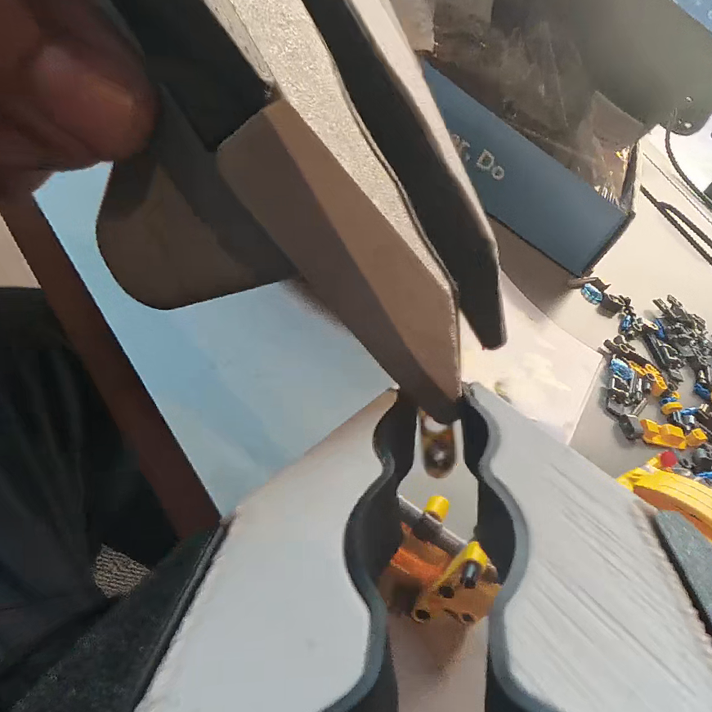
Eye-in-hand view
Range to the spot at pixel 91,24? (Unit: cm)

12.0 centimetres

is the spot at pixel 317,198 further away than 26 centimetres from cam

nope

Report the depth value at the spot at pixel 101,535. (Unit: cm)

40.9 centimetres

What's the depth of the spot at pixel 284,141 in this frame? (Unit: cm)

10.6 centimetres

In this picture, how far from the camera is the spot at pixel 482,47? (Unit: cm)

46.4 centimetres

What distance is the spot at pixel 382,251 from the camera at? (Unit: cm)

11.6 centimetres

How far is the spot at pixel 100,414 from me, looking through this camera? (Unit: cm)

42.3 centimetres

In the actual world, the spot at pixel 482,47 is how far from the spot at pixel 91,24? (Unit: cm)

39.6 centimetres

